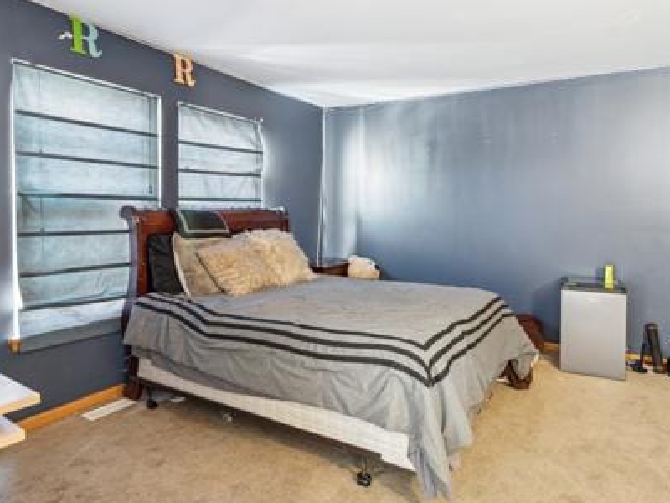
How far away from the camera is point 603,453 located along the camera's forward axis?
232 centimetres

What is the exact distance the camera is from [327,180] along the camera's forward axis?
5092mm

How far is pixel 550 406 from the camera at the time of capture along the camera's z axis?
2873 mm

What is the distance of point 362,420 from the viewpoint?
2.06 metres

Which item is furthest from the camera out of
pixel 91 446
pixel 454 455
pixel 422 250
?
pixel 422 250

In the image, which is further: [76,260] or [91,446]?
[76,260]

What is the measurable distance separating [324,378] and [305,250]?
2.87m

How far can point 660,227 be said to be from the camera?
3.47 meters

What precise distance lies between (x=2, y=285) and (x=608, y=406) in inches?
145

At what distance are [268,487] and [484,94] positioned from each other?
3675 millimetres

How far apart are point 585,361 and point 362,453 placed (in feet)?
7.34

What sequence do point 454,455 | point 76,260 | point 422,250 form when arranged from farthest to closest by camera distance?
point 422,250 → point 76,260 → point 454,455

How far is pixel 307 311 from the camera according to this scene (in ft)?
8.38

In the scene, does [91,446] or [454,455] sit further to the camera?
[91,446]

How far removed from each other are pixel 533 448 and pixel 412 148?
10.0 ft

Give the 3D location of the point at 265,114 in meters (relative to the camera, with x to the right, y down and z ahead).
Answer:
(-0.65, -1.32, 4.30)

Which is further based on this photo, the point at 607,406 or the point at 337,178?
the point at 337,178

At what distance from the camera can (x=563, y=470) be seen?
2180 millimetres

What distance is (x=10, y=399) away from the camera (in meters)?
1.22

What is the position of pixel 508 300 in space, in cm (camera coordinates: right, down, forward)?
(163, 45, 416)

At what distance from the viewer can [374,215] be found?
4.90 metres

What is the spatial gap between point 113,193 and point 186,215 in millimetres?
486

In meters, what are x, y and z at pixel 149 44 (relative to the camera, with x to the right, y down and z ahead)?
(-1.31, -1.48, 3.22)
